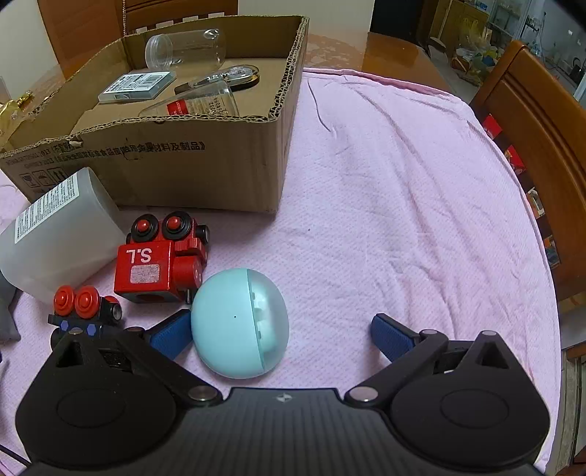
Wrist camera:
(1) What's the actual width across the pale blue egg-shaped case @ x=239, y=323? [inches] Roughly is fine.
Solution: 2 in or so.
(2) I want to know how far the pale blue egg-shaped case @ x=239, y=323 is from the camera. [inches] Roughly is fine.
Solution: The pale blue egg-shaped case @ x=239, y=323 sits about 5 in away.
